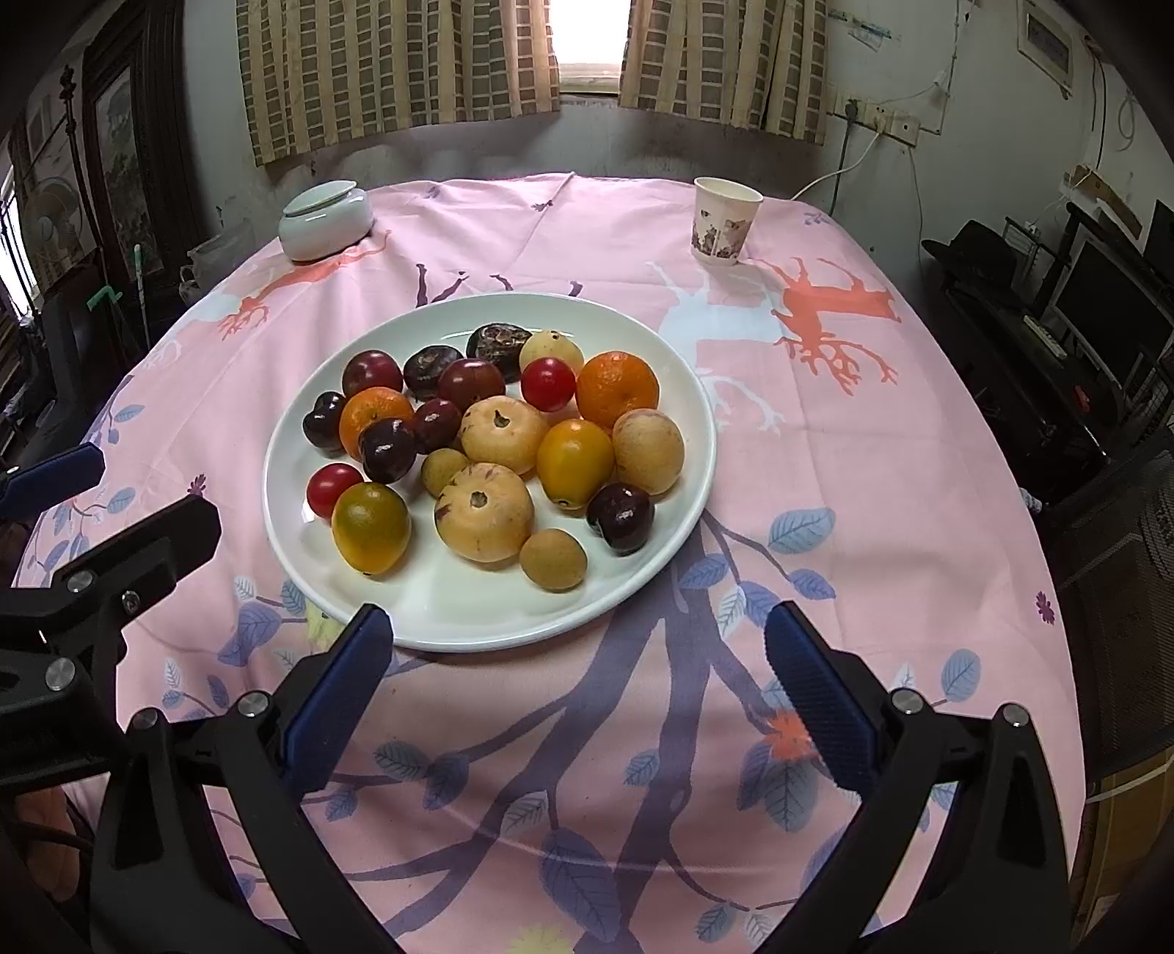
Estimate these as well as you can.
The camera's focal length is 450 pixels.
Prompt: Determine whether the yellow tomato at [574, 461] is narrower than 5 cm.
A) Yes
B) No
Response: A)

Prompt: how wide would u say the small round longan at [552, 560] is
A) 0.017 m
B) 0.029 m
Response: B)

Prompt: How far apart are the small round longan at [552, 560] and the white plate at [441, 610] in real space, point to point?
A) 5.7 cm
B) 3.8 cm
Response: A)

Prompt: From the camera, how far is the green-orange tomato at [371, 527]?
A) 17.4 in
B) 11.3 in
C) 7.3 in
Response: C)

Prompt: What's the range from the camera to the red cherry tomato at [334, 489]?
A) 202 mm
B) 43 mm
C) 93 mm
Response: A)

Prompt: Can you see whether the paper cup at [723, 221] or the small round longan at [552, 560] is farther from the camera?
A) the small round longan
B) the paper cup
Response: B)

